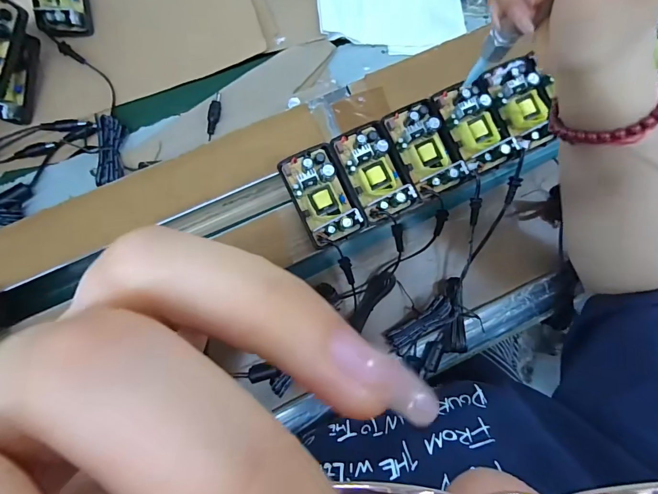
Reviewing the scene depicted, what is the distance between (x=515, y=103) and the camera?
0.325 meters

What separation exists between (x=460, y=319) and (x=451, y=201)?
11.1 cm

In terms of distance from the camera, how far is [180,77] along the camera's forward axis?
0.370m

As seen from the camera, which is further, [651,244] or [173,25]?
[173,25]

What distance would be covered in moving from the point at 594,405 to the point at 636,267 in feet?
0.345

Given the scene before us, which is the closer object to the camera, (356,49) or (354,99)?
(354,99)

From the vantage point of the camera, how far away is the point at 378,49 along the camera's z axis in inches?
15.49

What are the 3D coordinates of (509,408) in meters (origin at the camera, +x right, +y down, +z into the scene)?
(0.139, 0.124, 0.292)

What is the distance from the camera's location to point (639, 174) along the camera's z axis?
25.1 cm

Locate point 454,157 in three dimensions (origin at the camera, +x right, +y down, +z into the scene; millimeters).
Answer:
(109, -78, 330)

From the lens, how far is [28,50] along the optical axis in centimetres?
34.0

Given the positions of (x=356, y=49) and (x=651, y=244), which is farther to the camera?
(x=356, y=49)

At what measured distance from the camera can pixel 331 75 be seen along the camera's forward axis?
15.11 inches

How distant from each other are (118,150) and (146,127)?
0.037 meters

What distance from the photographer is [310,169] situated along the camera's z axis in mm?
304

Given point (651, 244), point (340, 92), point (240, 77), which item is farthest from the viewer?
point (240, 77)

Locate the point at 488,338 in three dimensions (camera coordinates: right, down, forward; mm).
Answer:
(153, 88, 365)

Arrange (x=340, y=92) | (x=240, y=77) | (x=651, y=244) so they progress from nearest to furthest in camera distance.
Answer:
1. (x=651, y=244)
2. (x=340, y=92)
3. (x=240, y=77)

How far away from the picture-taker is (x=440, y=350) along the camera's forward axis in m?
0.348

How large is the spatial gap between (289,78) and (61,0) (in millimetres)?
215

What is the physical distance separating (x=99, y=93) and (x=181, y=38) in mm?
96

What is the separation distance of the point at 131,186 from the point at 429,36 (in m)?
0.326

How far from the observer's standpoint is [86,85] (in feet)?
1.201
